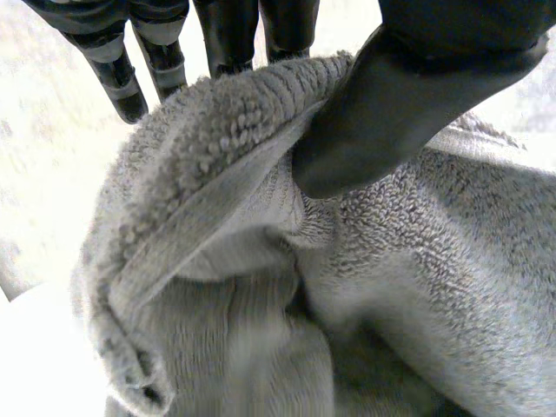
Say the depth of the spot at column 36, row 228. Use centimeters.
60.9 cm

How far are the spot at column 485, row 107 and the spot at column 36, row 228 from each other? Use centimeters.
103.7 cm

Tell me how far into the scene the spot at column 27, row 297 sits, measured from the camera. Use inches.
23.7 in

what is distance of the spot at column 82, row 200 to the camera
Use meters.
0.621 m

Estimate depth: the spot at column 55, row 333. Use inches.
19.5 in

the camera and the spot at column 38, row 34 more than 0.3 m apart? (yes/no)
yes

